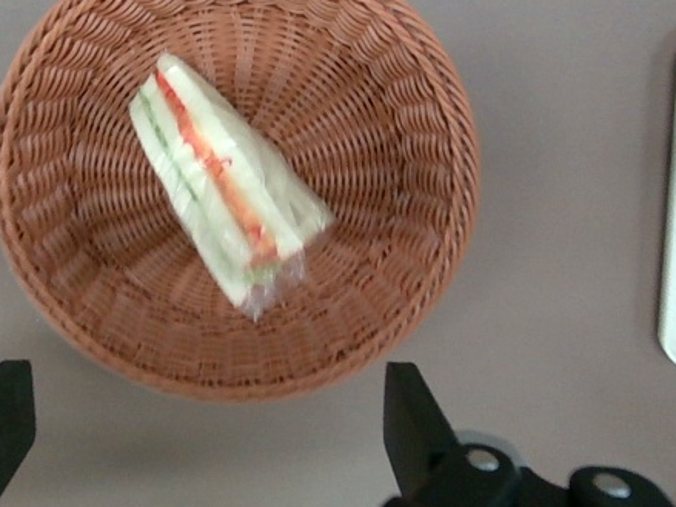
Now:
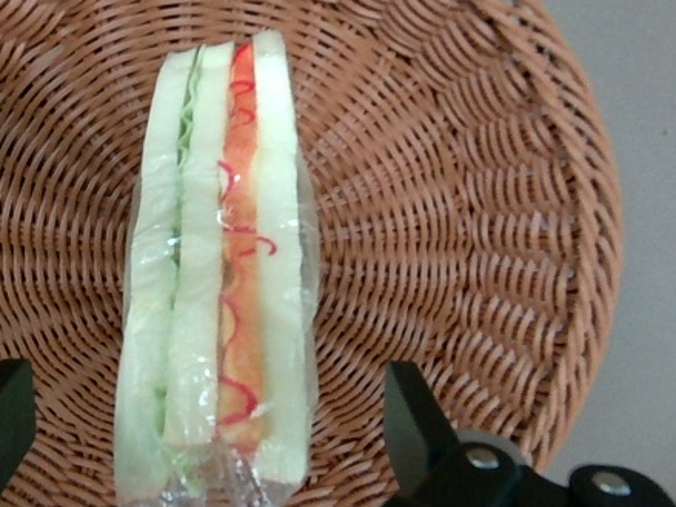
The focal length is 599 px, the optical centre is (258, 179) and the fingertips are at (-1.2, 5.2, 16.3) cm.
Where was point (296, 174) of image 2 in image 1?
[219, 119]
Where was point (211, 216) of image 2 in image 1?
[196, 167]
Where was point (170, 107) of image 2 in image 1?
[146, 131]
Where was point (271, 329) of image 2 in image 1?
[249, 194]
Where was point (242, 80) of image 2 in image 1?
[168, 91]
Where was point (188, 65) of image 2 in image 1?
[140, 103]
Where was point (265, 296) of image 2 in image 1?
[238, 183]
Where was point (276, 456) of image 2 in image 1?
[284, 244]
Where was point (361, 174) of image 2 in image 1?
[269, 81]
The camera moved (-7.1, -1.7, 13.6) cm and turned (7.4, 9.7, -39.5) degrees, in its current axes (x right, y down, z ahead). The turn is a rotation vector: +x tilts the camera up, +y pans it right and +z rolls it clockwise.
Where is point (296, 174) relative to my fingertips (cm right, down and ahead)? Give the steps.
Match in image 1: (219, 119)
Lens distortion: small
Without the rotation = (219, 119) rotated by (-7.4, -9.7, 39.5) degrees = (146, 145)
Shift in x = 146 − 296 = -150 px
Pixels from centre = 146 − 258 = -112 px
Depth = (focal length × move right − pixels from centre × move ahead) / shift = (599 × (-7.1) − (-112) × 13.6) / (-150) = (-4252.9 − (-1523.2)) / (-150) = -2729.7 / (-150) = 18.2 cm
Right of the camera = (x − centre x) × depth / focal length = (296 − 258) × 18.2 / 599 = 1.2 cm
Down from the camera = (y − centre y) × depth / focal length = (174 − 179) × 18.2 / 599 = -0.2 cm
From the fingertips = (right, down, depth) − fingertips = (1.2, -0.2, 18.2) − (-1.2, 5.2, 16.3) = (2.4, -5.4, 1.9) cm
Between the fingers? no
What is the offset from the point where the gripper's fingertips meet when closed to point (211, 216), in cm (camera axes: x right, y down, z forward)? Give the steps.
Match in image 1: (196, 167)
Lens distortion: small
Without the rotation = (196, 167) rotated by (-7.4, -9.7, 39.5) degrees = (95, 167)
Shift in x = 95 − 211 = -116 px
Pixels from centre = 95 − 258 = -163 px
Depth = (focal length × move right − pixels from centre × move ahead) / shift = (599 × (-7.1) − (-163) × 13.6) / (-116) = (-4252.9 − (-2216.8)) / (-116) = -2036.1 / (-116) = 17.6 cm
Right of the camera = (x − centre x) × depth / focal length = (211 − 258) × 17.6 / 599 = -1.4 cm
Down from the camera = (y − centre y) × depth / focal length = (216 − 179) × 17.6 / 599 = 1.1 cm
From the fingertips = (right, down, depth) − fingertips = (-1.4, 1.1, 17.6) − (-1.2, 5.2, 16.3) = (-0.2, -4.1, 1.3) cm
Between the fingers? no
